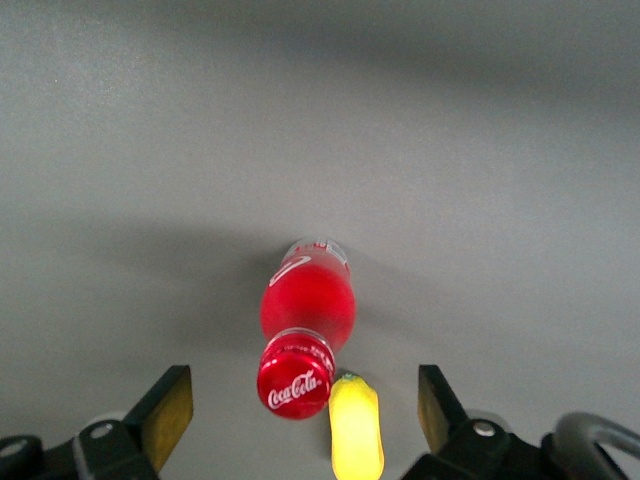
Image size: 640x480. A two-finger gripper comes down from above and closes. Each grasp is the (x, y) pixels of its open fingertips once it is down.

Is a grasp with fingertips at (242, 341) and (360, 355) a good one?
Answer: Yes

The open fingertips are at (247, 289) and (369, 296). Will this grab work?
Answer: No

